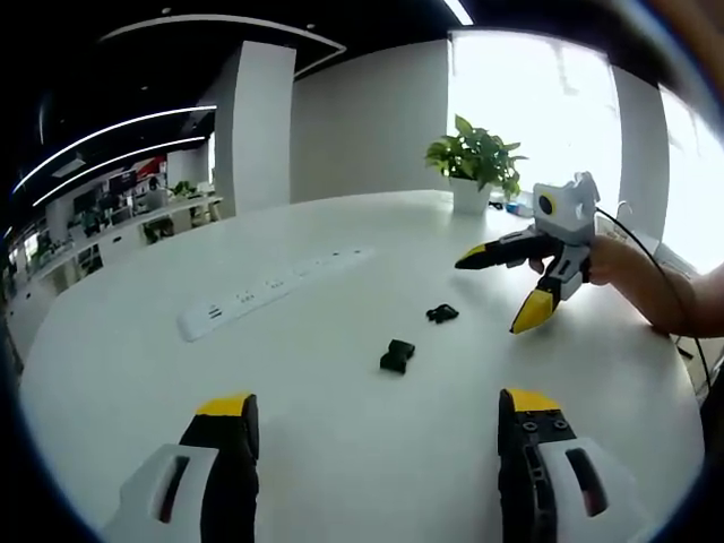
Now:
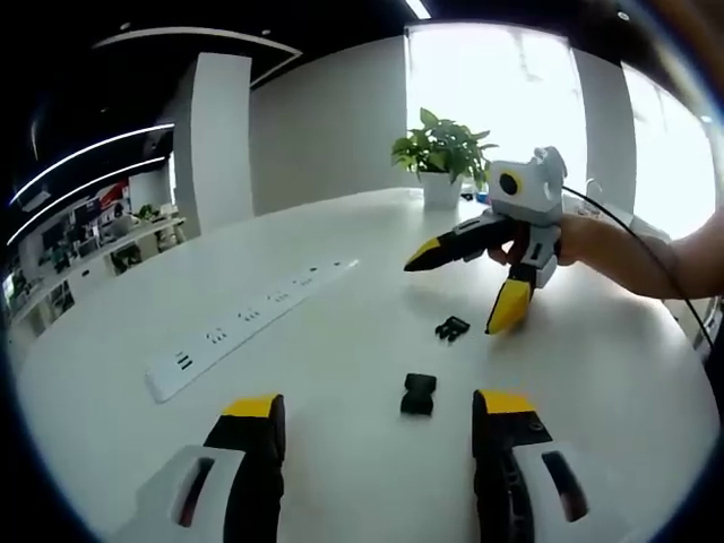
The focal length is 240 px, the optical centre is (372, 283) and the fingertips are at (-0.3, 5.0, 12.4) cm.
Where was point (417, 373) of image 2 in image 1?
[403, 342]
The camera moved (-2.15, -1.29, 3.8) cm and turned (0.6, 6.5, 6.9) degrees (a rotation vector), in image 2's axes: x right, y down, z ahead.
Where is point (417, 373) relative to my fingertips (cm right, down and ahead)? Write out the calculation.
Same point in image 1: (403, 342)
Lens distortion: too large to triangulate
Depth ≈ 14.5 cm
Right of the camera ≈ 2.9 cm
Down from the camera ≈ 5.8 cm
Offset = (right, down, depth) - fingertips = (2.9, 5.8, 14.5) - (-0.3, 5.0, 12.4) = (3.2, 0.8, 2.1) cm
Would closing now pinch that exact spot? no
